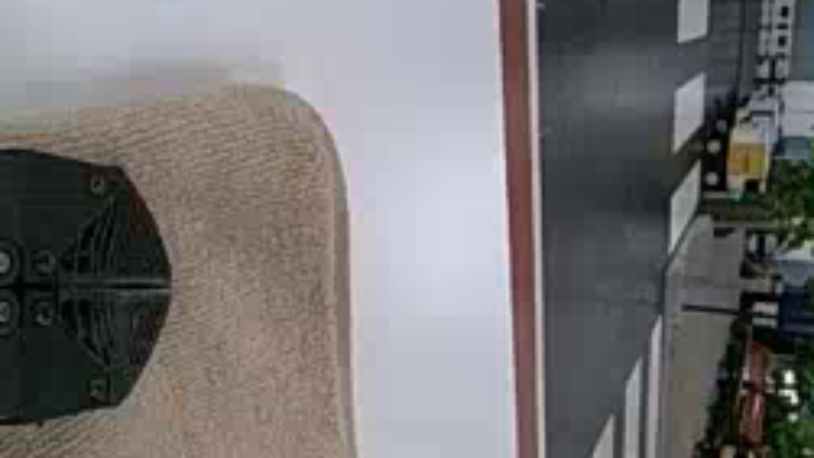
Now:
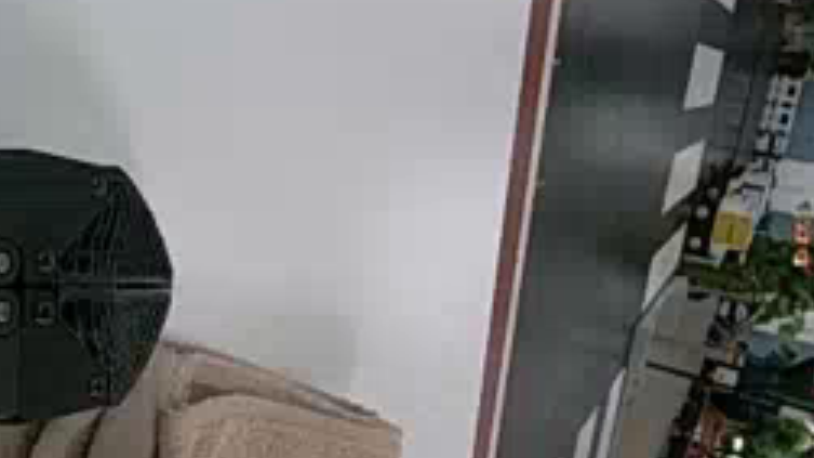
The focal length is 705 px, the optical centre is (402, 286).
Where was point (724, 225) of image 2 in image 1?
[739, 156]
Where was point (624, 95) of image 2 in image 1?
[615, 35]
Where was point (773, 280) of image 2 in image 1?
[798, 204]
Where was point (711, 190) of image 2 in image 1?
[719, 123]
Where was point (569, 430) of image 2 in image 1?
[615, 381]
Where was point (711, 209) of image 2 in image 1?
[723, 142]
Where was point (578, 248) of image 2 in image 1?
[594, 197]
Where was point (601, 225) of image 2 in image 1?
[613, 171]
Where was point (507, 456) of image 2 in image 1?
[557, 417]
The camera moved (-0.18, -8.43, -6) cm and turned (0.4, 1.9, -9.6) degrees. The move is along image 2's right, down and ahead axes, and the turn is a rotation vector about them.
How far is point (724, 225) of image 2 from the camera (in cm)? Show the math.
Same point in image 1: (739, 156)
Lens distortion: small
Without the rotation = (739, 156) rotated by (-0.4, -1.9, 9.6) degrees = (727, 218)
Disparity in y = 218 - 225 = -7 px, too small to triangulate
Estimated depth ~ 814.5 cm
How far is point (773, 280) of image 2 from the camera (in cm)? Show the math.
Same point in image 1: (798, 204)
Lens distortion: small
Without the rotation = (798, 204) rotated by (-0.4, -1.9, 9.6) degrees = (775, 274)
Disparity in y = 274 - 280 = -6 px, too small to triangulate
Estimated depth ~ 824.1 cm
